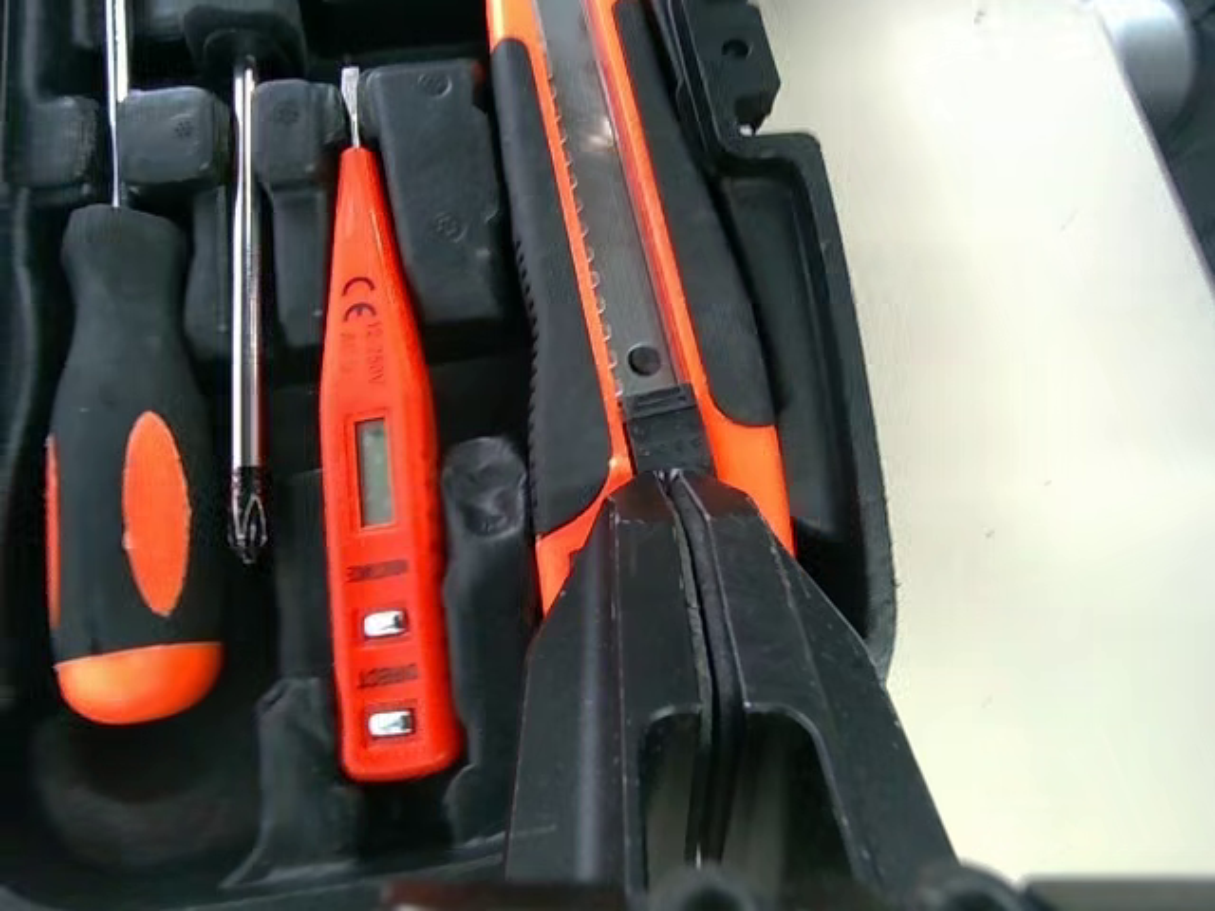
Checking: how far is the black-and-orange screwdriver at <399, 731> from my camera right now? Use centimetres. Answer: Roughly 10 centimetres.
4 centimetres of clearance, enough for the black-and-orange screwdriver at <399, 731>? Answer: Yes
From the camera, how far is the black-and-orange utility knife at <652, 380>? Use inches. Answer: It's roughly 5 inches from the lens.
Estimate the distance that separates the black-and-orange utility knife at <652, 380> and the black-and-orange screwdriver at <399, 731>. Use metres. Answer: I'd say 0.06 metres.
